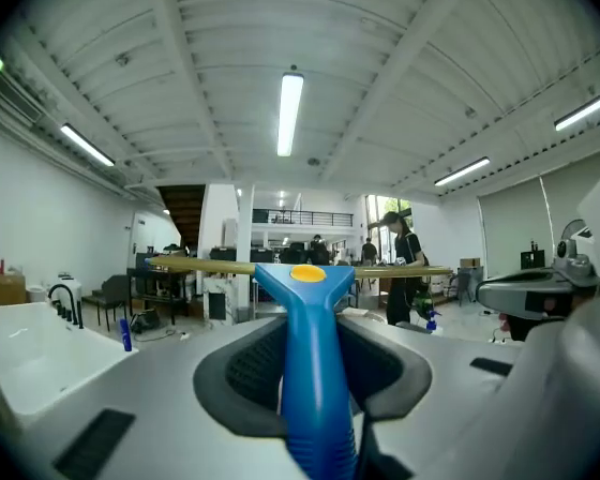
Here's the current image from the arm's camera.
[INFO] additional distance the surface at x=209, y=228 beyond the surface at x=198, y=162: 0.7m
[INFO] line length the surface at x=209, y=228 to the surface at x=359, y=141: 3.7m
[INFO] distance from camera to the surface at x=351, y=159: 3.0m
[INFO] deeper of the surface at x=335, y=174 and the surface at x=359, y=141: the surface at x=335, y=174
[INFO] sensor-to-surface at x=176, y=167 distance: 3.0m
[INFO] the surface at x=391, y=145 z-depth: 2.4m
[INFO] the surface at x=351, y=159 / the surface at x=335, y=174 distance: 0.7m
